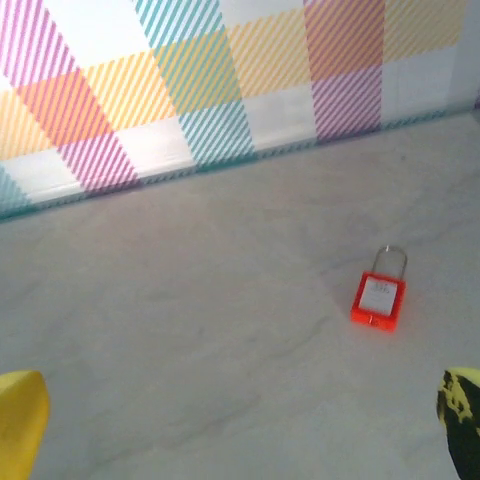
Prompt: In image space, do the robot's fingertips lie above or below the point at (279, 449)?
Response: The robot's fingertips appear above the point at (279, 449) in the image.

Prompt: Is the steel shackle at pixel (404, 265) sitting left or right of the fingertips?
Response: The steel shackle at pixel (404, 265) lies to the gripper's right.

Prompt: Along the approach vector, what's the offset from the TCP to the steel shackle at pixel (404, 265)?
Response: The gripper's remaining advance to be level with the steel shackle at pixel (404, 265) is 26.3cm.

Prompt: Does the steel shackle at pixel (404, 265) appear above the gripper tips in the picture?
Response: Yes.

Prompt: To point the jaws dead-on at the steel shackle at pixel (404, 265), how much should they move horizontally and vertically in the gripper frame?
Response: To line the gripper up with the steel shackle at pixel (404, 265) in its own frame, it should move 16.1cm right and 11.6cm down.

